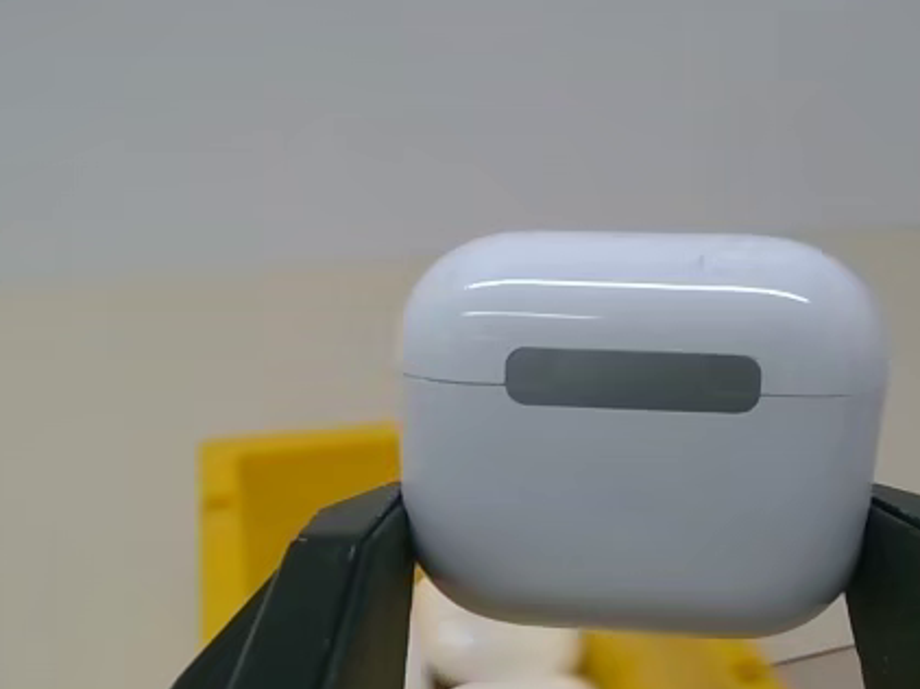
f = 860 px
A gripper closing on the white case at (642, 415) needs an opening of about two inches.
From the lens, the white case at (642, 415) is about three inches away.
